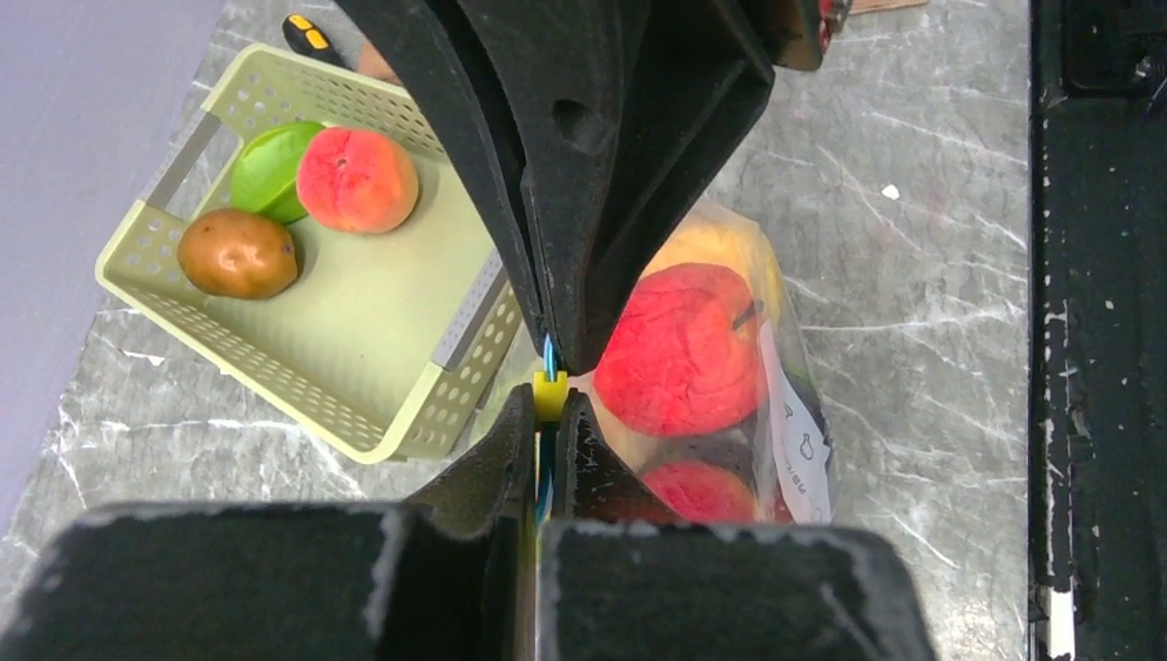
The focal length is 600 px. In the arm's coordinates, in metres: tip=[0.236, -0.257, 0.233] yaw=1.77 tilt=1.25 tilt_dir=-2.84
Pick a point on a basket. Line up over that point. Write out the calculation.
Basket: pixel (370, 350)
Going straight down, the gripper lands at: (680, 489)
Offset right in the image ≈ -0.217 m
Offset up in the image ≈ 0.100 m
Image right, in the arm's axes = (cos(yaw), sin(yaw)) = (cos(1.77), sin(1.77)) = (-0.198, 0.980)
Image up, in the arm's axes = (-sin(yaw), cos(yaw)) = (-0.980, -0.198)
Move = offset right × image right + offset up × image up = -0.217 × (-0.198, 0.980) + 0.100 × (-0.980, -0.198) = (-0.055, -0.232) m
Goal = tip + move = (0.236, -0.257) + (-0.055, -0.232) = (0.181, -0.489) m
Length of the move = √((-0.055)² + (-0.232)²) = 0.238 m
Lined up to begin with (within 0.02 m)? 0.238 ≥ 0.02, so no
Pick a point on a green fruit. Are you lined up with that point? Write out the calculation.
Green fruit: pixel (264, 168)
Going straight down, the gripper lands at: (680, 489)
Offset right in the image ≈ -0.293 m
Offset up in the image ≈ 0.234 m
Image right, in the arm's axes = (cos(yaw), sin(yaw)) = (cos(1.77), sin(1.77)) = (-0.198, 0.980)
Image up, in the arm's axes = (-sin(yaw), cos(yaw)) = (-0.980, -0.198)
Move = offset right × image right + offset up × image up = -0.293 × (-0.198, 0.980) + 0.234 × (-0.980, -0.198) = (-0.171, -0.333) m
Goal = tip + move = (0.236, -0.257) + (-0.171, -0.333) = (0.065, -0.590) m
Length of the move = √((-0.171)² + (-0.333)²) = 0.374 m
Lined up (within 0.02 m)? 0.374 ≥ 0.02, so no
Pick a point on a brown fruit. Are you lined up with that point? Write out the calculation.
Brown fruit: pixel (237, 248)
Going straight down, the gripper lands at: (680, 489)
Offset right in the image ≈ -0.300 m
Offset up in the image ≈ 0.167 m
Image right, in the arm's axes = (cos(yaw), sin(yaw)) = (cos(1.77), sin(1.77)) = (-0.198, 0.980)
Image up, in the arm's axes = (-sin(yaw), cos(yaw)) = (-0.980, -0.198)
Move = offset right × image right + offset up × image up = -0.300 × (-0.198, 0.980) + 0.167 × (-0.980, -0.198) = (-0.104, -0.327) m
Goal = tip + move = (0.236, -0.257) + (-0.104, -0.327) = (0.132, -0.584) m
Length of the move = √((-0.104)² + (-0.327)²) = 0.343 m
Lined up (within 0.02 m)? 0.343 ≥ 0.02, so no
